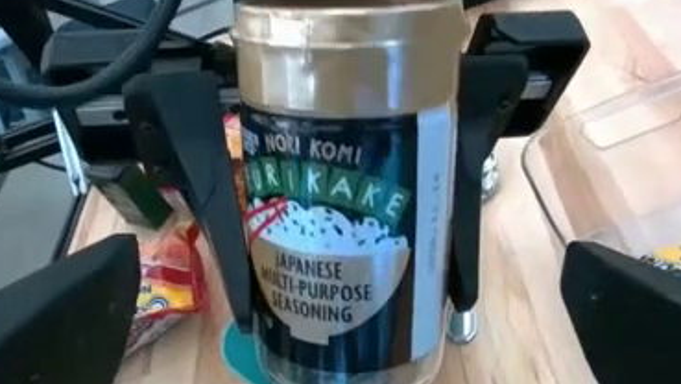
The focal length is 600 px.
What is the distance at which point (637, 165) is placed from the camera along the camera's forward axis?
47.2cm

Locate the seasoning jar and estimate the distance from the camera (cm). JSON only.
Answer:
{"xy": [336, 242], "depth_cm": 14.9}

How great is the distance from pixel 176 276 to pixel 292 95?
0.40 metres

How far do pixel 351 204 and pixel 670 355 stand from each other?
0.08m

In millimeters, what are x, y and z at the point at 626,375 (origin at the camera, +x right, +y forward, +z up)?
(42, 93, -27)

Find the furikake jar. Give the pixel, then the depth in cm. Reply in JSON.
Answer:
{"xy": [344, 187], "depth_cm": 14.5}

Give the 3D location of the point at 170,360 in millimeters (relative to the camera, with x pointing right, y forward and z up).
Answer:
(-143, 499, -141)

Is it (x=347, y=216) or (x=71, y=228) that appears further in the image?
(x=71, y=228)

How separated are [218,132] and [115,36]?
49mm

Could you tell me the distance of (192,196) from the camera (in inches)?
7.19

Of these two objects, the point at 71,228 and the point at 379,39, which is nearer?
the point at 379,39

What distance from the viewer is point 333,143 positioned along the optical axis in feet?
0.46

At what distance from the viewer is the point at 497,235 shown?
18.65 inches

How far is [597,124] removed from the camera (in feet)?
1.68

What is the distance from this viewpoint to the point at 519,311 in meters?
0.43

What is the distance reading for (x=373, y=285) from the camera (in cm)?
15.4

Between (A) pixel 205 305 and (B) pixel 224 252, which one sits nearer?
(B) pixel 224 252

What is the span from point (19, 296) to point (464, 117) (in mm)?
148

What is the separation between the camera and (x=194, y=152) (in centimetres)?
17.8
